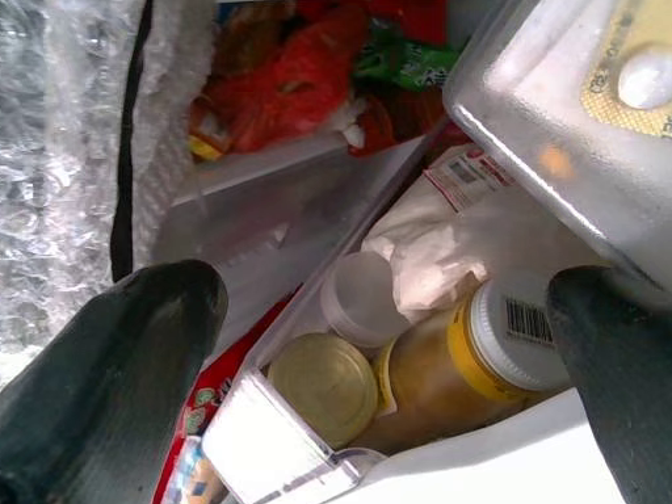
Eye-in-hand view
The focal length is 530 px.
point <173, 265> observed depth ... 9.1 cm
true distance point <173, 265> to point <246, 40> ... 44.5 cm
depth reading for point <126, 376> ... 6.6 cm
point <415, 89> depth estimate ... 65.4 cm
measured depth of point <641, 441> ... 7.5 cm
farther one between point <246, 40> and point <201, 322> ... point <246, 40>
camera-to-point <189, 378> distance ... 9.3 cm
